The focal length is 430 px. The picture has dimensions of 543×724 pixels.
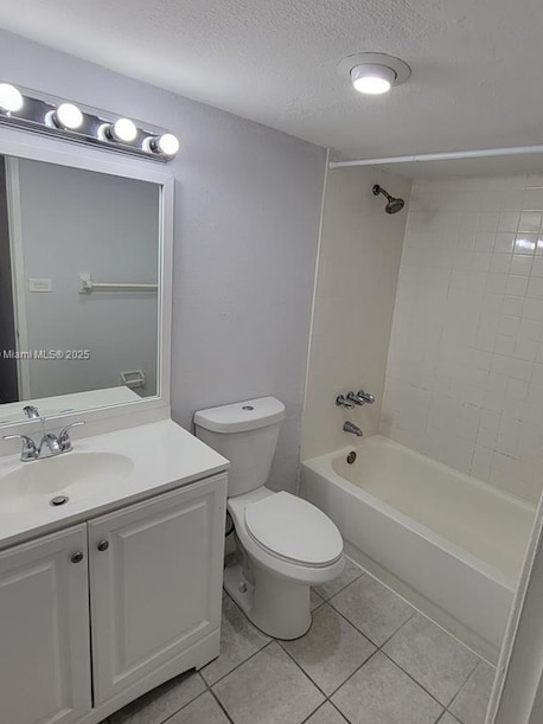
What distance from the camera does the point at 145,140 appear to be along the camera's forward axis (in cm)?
159

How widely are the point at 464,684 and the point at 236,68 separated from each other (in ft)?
7.72

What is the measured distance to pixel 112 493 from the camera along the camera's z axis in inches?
52.8

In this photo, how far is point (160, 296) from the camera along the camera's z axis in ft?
5.82

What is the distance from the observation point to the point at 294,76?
1324 millimetres

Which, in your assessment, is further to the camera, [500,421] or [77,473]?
[500,421]

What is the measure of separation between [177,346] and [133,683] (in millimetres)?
1202

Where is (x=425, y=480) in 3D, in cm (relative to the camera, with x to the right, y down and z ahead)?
(97, 74, 260)

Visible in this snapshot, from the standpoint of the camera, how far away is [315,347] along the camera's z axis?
2.37 m

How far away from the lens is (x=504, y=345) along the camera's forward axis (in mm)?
2245

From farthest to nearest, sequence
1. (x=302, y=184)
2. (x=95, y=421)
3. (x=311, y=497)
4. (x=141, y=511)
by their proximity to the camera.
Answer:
(x=311, y=497) → (x=302, y=184) → (x=95, y=421) → (x=141, y=511)

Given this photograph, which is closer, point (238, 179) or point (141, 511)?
point (141, 511)

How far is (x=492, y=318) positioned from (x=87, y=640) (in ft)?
7.52

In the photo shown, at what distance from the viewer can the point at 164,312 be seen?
179 centimetres

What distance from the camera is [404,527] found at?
77.4 inches

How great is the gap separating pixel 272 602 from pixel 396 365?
5.31 ft

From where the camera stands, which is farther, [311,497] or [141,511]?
[311,497]

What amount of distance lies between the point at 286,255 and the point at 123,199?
2.53 ft

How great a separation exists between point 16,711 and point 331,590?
1296 millimetres

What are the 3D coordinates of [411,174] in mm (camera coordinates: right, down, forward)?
(845, -1119, 2453)

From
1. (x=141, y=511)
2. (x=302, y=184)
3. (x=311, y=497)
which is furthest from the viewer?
(x=311, y=497)

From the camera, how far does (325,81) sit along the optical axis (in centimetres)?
133

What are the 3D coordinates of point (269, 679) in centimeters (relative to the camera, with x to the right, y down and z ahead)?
(0, 120, 164)
